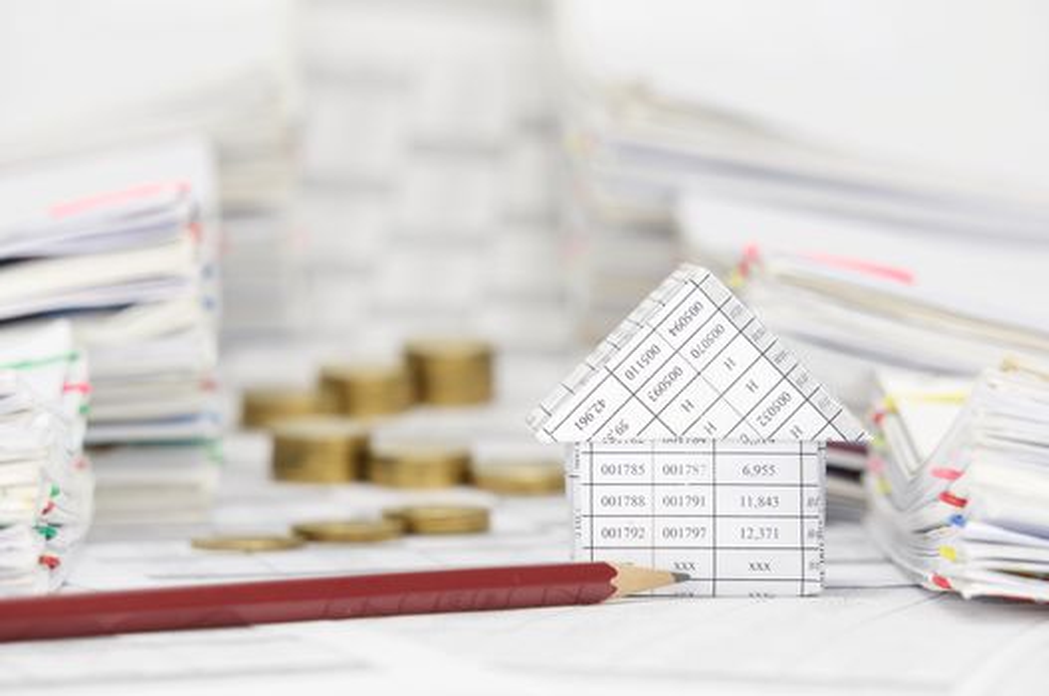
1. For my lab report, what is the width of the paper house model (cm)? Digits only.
6.0
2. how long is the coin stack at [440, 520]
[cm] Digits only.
2.3
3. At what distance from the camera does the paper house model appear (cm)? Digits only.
59.1
